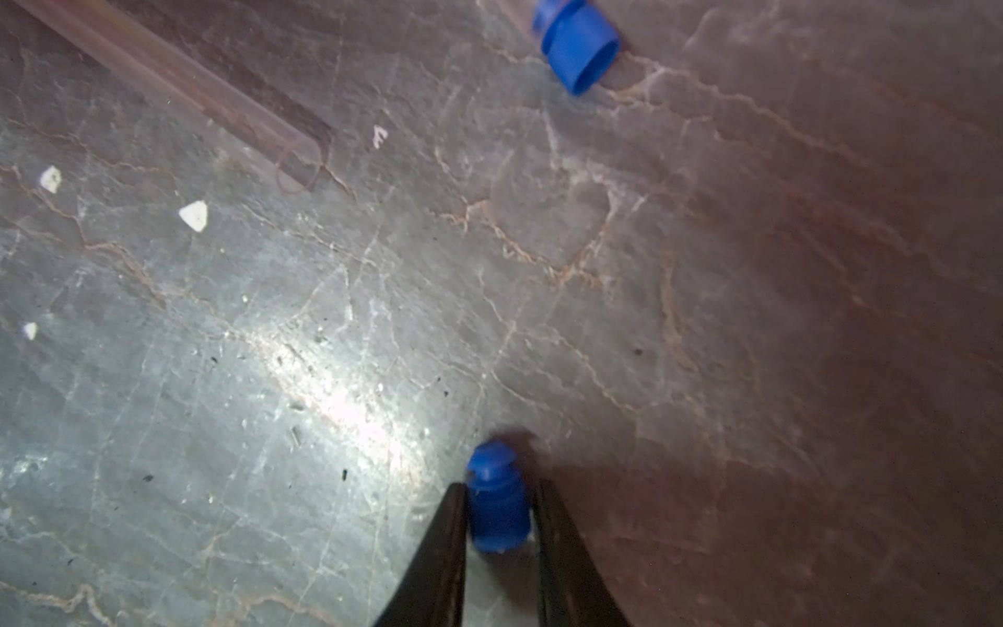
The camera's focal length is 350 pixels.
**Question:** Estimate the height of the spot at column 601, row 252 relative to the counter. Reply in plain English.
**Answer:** It's 0 mm up.

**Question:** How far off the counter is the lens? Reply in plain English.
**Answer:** The camera is at 99 mm.

